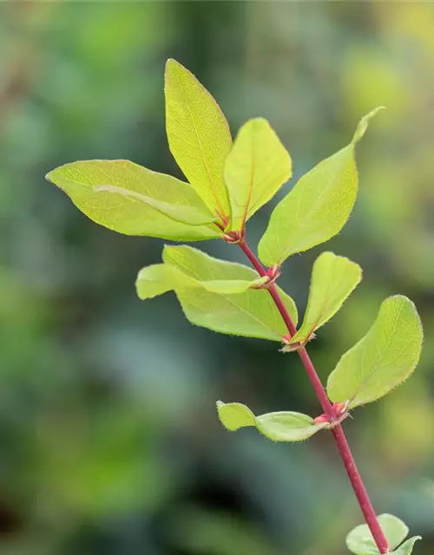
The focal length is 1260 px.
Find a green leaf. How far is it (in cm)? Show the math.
Pixel: (135, 199)
Edges: (50, 172), (220, 232)
Apparent span = √((220 - 50)² + (232 - 172)²) = 180 px
True span ≈ 4.6 cm
Depth = focal length × true span / apparent span = 1260 × 4.6 / 180 = 32.2 cm
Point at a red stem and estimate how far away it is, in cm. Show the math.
Pixel: (328, 413)
Edges: (242, 241), (385, 551)
Apparent span = √((385 - 242)² + (551 - 241)²) = 341 px
True span ≈ 8.6 cm
Depth = focal length × true span / apparent span = 1260 × 8.6 / 341 = 31.8 cm
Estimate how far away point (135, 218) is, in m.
0.32
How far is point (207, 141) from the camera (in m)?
0.34
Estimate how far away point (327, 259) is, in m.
0.33
